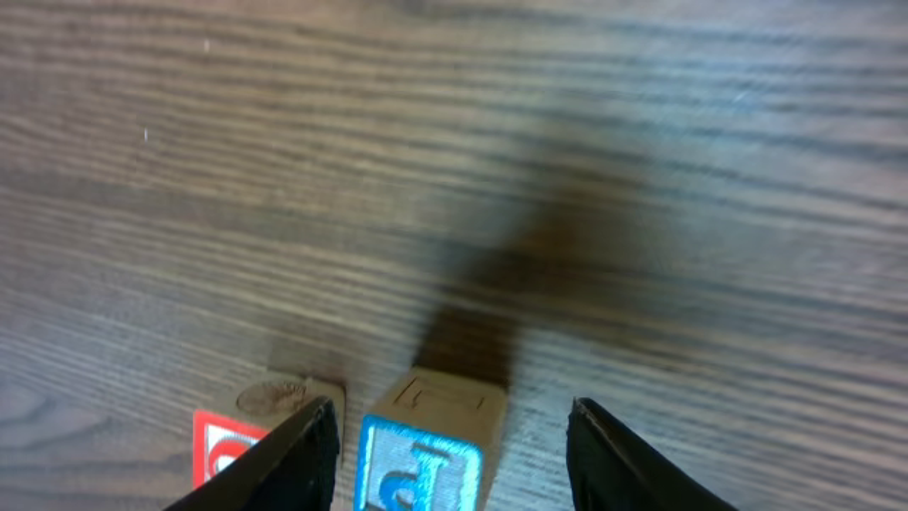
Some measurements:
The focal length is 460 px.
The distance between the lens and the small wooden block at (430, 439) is one hundred two millimetres.
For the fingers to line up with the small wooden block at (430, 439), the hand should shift four millimetres left.
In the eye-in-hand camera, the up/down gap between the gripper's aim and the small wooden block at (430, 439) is nine millimetres down.
